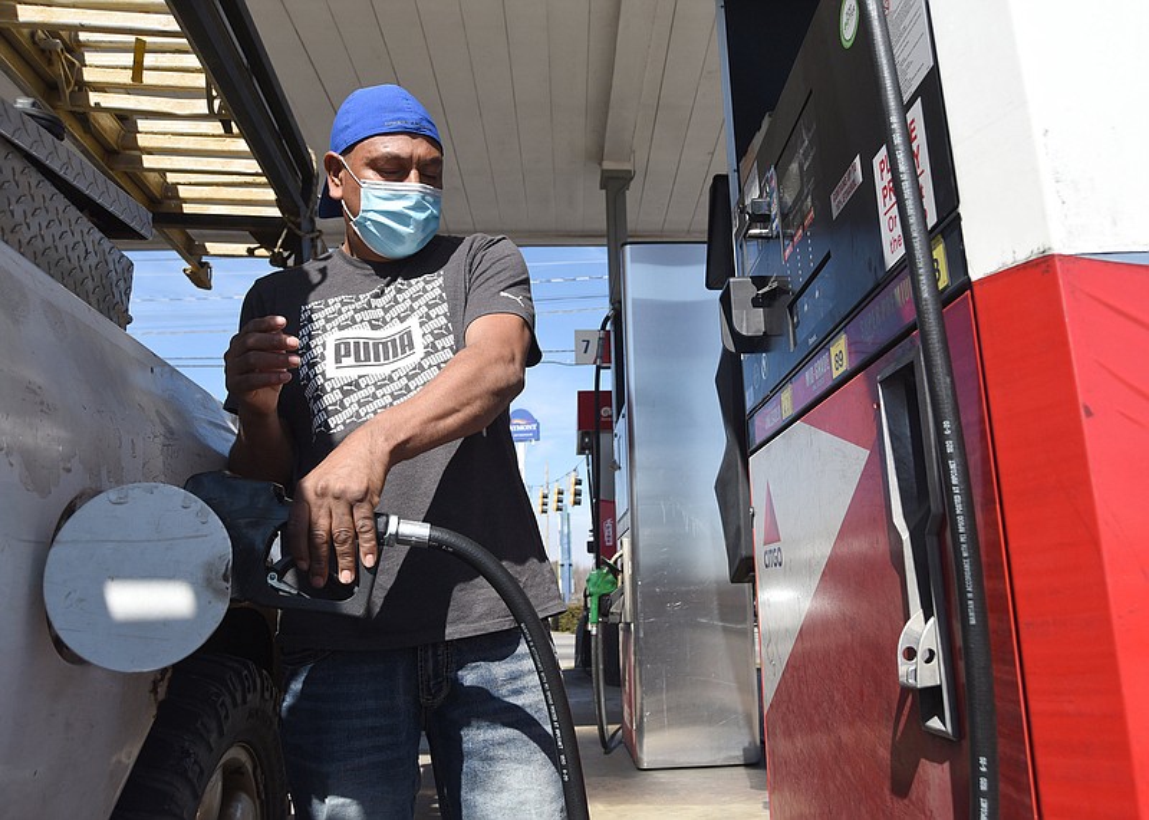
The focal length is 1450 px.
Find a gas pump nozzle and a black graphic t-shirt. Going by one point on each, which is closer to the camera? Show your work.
Gas pump nozzle: at (259, 547), depth ~ 170.6 cm
Black graphic t-shirt: at (437, 484), depth ~ 195.0 cm
Depths: 170.6 < 195.0
Closer: gas pump nozzle
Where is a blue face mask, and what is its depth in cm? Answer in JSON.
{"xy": [395, 216], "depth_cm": 204.1}
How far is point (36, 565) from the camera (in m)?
1.552
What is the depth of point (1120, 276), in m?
1.486
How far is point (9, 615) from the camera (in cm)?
150.9
